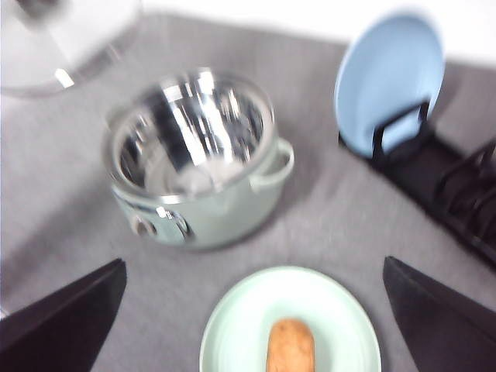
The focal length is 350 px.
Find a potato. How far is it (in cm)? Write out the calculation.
Location: (291, 344)
Opposite edges: (268, 344), (314, 344)
Apparent span = 314 − 268 = 46 px
Actual span ≈ 4.9 cm
Distance from the camera = focal length × actual span / apparent span = 350 × 4.9 / 46 = 37.3 cm
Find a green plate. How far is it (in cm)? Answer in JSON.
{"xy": [233, 334], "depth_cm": 42.7}
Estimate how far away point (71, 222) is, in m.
0.585
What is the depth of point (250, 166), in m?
0.425
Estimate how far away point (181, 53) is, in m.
0.854
